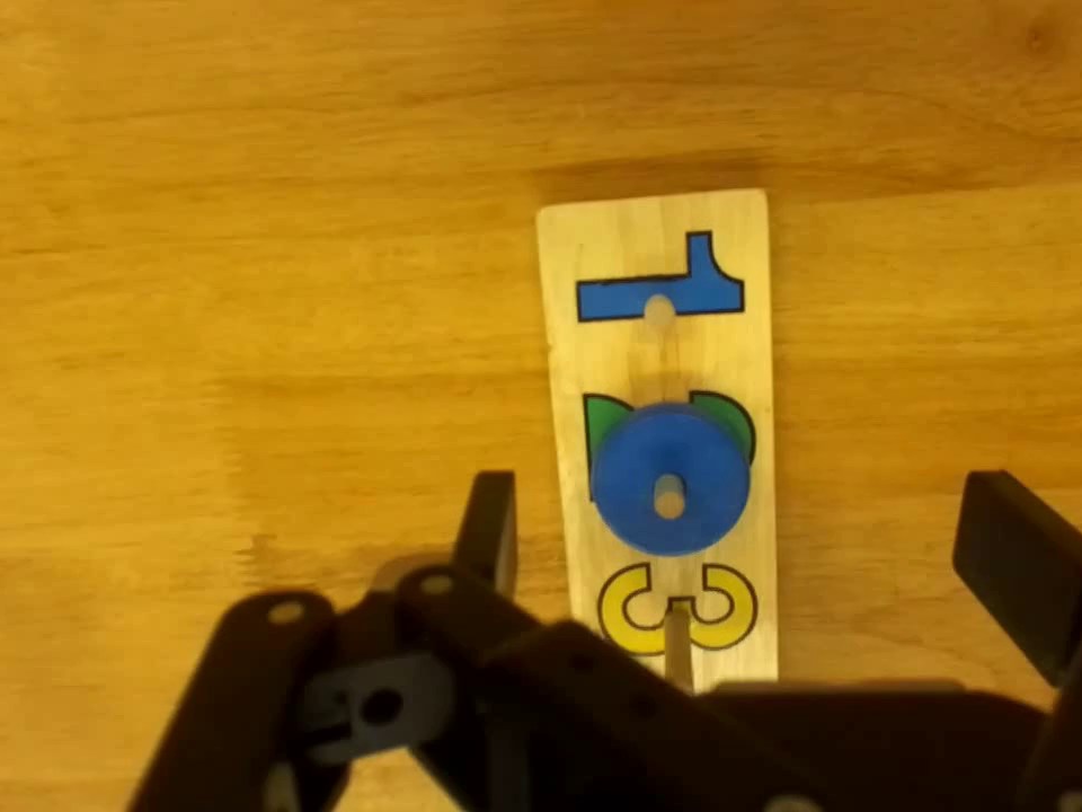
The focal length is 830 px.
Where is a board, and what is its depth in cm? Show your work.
Position in the image: (650, 261)
Edge pixels: (556, 451), (772, 436)
Span in pixels = sqrt((772 - 556)^2 + (451 - 436)^2) = 217 px
True span: about 5.4 cm
Distance from the camera = focal length * true span / span in pixels = 830 * 5.4 / 217 = 20.7 cm
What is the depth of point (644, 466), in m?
0.20
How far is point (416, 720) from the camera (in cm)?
11.4
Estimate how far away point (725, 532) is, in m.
0.20
